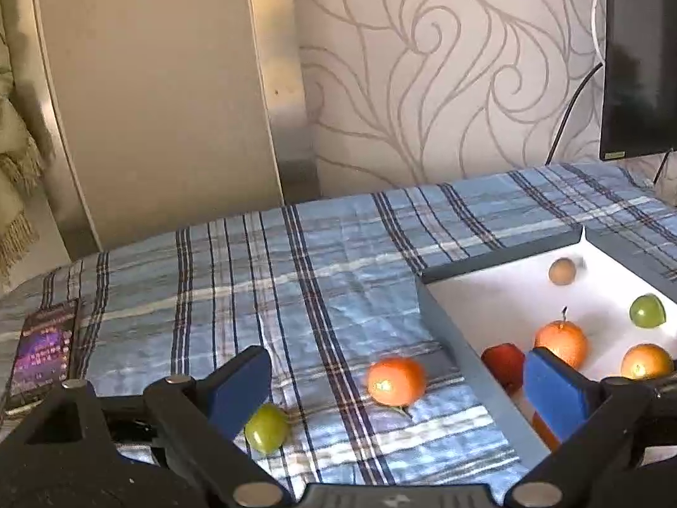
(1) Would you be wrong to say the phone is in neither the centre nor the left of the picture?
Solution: Yes
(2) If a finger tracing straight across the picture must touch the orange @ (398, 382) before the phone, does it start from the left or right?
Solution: Right
